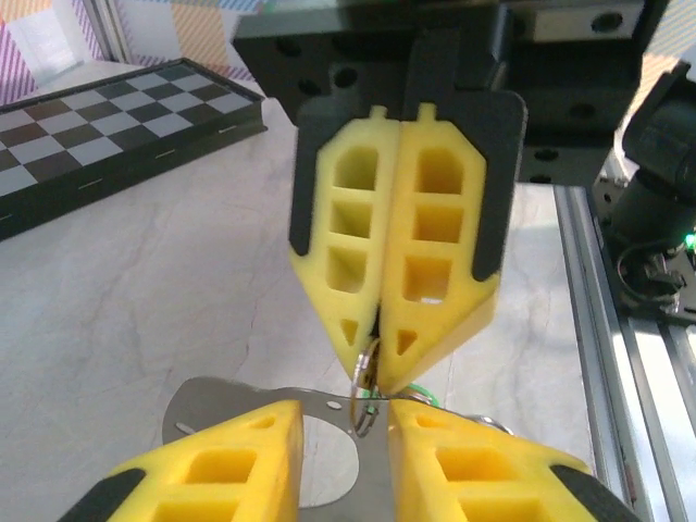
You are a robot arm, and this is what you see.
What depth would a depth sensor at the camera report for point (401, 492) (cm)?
about 7.6 cm

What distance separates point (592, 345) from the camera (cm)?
about 32.2 cm

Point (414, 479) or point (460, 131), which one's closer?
point (414, 479)

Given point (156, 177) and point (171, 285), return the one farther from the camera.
point (156, 177)

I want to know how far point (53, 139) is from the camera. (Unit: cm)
about 43.0 cm

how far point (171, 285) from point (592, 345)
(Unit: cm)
about 33.4 cm

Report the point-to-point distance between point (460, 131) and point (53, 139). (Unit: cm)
about 47.5 cm

